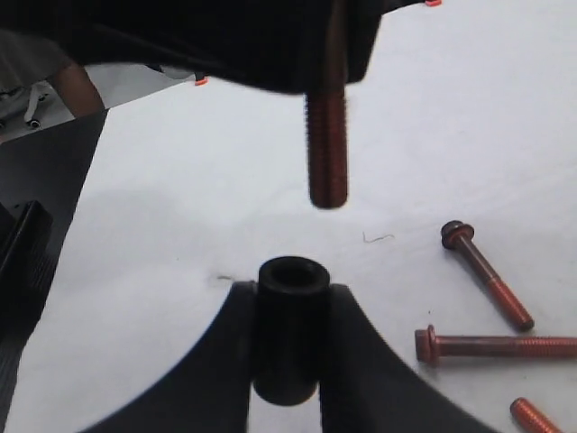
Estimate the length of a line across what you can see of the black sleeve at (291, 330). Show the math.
Physical size ≈ 3.7 cm
Edges: (284, 406), (298, 256)
Size in the image = √((298 - 284)² + (406 - 256)²) = 151 px
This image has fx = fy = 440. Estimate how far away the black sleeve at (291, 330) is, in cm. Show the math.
Distance from the camera = focal length × physical size / size in the image = 440 × 3.7 / 151 = 10.8 cm
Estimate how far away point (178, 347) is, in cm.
26.9
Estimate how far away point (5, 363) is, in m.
0.29
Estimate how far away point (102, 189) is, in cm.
43.8
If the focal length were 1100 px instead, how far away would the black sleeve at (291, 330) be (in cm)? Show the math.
Distance from the camera = focal length × physical size / size in the image = 1100 × 3.7 / 151 = 27.0 cm
